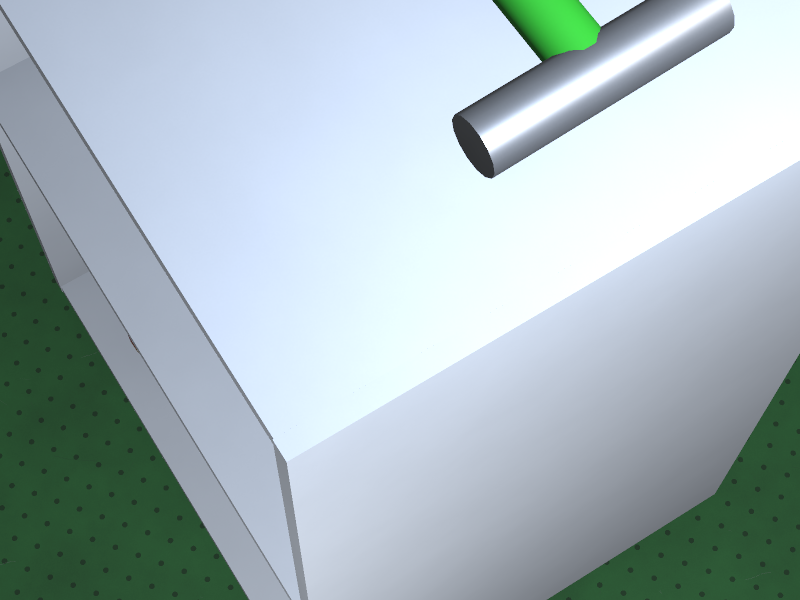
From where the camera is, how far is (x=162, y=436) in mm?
1230

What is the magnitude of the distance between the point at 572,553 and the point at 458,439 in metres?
0.401

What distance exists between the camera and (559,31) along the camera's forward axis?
66.0cm

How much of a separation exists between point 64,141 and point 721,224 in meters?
0.441

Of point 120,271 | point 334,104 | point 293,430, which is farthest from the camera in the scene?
point 120,271

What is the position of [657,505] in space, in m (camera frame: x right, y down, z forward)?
(0.162, 0.130, 1.134)

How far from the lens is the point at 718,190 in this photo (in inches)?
26.06

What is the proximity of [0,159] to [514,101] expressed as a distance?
754mm

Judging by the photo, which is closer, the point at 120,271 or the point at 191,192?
the point at 191,192

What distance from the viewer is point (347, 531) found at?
29.42 inches

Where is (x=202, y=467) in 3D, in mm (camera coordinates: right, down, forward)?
(-134, 114, 1222)

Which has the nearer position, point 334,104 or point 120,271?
point 334,104

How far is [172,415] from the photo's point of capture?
1.236m

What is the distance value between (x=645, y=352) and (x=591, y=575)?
455mm

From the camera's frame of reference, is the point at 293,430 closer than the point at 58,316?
Yes

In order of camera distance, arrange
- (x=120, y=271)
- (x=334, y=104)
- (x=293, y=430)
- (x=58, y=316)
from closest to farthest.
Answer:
(x=293, y=430)
(x=334, y=104)
(x=120, y=271)
(x=58, y=316)

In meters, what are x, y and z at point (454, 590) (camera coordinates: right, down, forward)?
(0.030, 0.160, 0.988)

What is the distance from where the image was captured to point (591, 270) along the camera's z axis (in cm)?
64.9

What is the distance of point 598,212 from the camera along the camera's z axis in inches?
25.93

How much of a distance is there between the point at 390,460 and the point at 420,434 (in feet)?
0.056

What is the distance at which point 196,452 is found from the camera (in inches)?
48.26

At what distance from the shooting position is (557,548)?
3.479 feet
